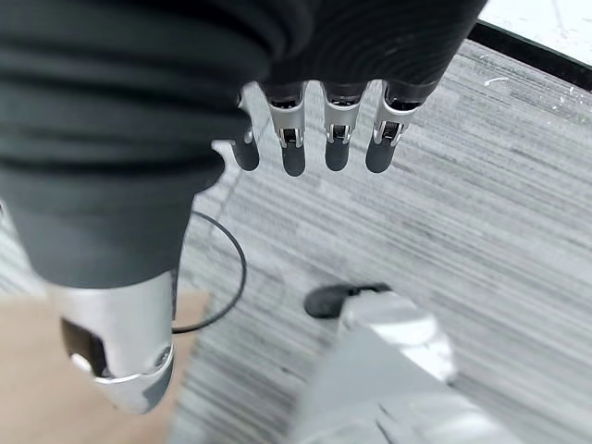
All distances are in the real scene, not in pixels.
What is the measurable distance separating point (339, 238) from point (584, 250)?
0.48 metres

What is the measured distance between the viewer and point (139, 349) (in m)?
0.09

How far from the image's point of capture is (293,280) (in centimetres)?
61.5

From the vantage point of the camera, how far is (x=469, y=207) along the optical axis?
0.61 meters

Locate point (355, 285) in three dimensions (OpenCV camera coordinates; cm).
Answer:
(15.6, 10.6, 60.3)

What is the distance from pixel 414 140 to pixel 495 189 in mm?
195

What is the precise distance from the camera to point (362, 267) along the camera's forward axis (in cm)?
60.7

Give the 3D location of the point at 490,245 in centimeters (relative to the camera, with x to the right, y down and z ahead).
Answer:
(42.6, 2.3, 58.8)

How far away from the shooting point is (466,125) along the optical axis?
64.2cm

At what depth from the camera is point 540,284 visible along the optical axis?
56.4 cm

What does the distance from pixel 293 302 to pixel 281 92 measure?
0.53m

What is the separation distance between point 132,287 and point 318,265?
55.5 cm

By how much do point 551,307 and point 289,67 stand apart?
2.411 feet

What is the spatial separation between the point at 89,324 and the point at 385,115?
140mm

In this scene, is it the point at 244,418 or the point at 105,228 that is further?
the point at 244,418

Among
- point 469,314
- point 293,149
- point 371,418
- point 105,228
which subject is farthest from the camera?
point 469,314

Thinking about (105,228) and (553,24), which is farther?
(553,24)

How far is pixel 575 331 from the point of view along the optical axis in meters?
0.54

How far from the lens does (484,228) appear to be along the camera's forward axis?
59.5cm

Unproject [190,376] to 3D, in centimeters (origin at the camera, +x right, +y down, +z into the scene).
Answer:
(-18.7, 29.2, 59.7)

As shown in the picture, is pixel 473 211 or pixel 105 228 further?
pixel 473 211

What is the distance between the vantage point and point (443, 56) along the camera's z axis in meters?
0.07

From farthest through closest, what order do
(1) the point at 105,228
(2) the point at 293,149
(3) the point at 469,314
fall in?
(3) the point at 469,314
(2) the point at 293,149
(1) the point at 105,228
